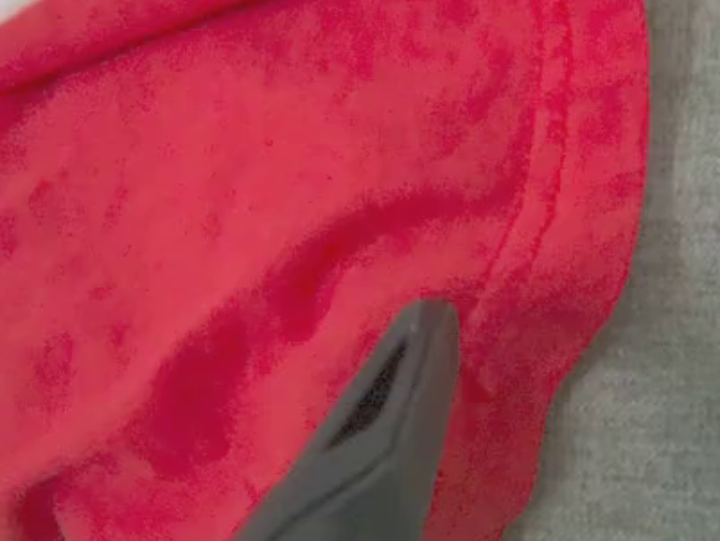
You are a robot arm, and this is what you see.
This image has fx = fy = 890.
Query: How far away from the viewer does the surface at column 63, row 320 sit?
Result: Maybe 0.159 metres.
Query: Where along the depth axis is the surface at column 162, row 372, counting from the camera?
Result: Around 0.144 metres.
Query: What is the distance between the camera and the surface at column 261, row 284?
Result: 0.138 metres or so.
Query: From this vantage point, how far off is the surface at column 329, row 24?
Result: Around 0.140 metres.
Query: How far is the surface at column 205, row 304 from where the picture was taken?
Result: It's roughly 0.143 metres from the lens.
